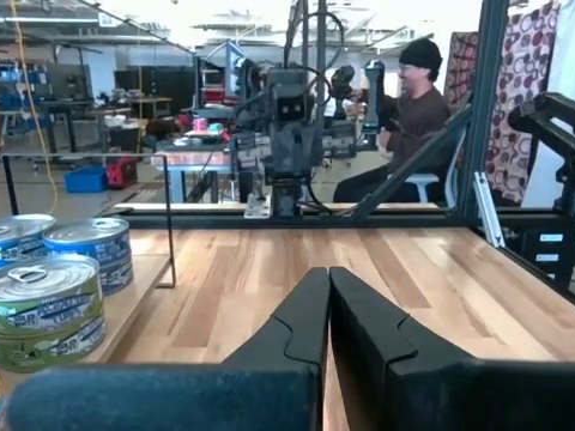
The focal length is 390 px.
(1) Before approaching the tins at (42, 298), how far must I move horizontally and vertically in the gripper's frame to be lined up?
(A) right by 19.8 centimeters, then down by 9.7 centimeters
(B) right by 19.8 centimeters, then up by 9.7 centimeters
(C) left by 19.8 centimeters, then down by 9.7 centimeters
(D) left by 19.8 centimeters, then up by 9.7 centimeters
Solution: C
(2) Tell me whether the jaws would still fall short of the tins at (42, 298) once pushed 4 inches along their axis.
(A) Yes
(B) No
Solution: A
